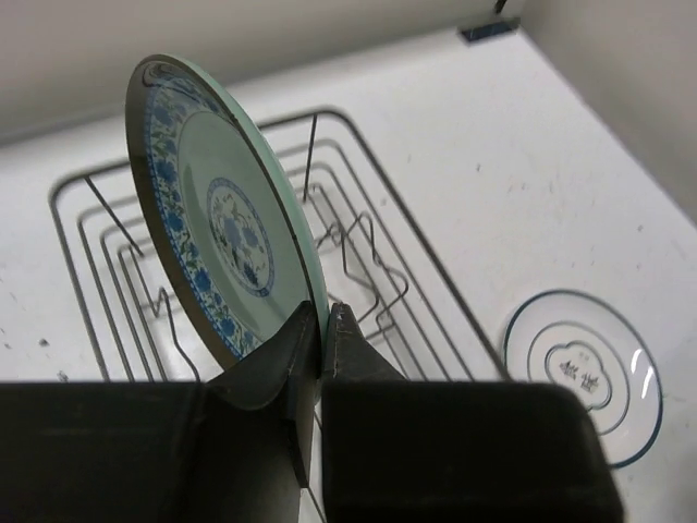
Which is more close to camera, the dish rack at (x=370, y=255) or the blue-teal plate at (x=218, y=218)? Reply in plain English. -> Of the blue-teal plate at (x=218, y=218) and the dish rack at (x=370, y=255), the one nearer the lens is the blue-teal plate.
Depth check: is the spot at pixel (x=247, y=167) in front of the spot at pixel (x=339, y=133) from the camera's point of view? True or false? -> True.
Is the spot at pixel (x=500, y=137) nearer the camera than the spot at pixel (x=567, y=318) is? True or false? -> False.
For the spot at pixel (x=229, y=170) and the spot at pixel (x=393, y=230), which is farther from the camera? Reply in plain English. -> Between the spot at pixel (x=229, y=170) and the spot at pixel (x=393, y=230), the greater distance from the camera belongs to the spot at pixel (x=393, y=230).
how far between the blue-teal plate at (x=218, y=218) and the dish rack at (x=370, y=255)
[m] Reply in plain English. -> Going straight from the blue-teal plate at (x=218, y=218) to the dish rack at (x=370, y=255) covers 0.289 m.
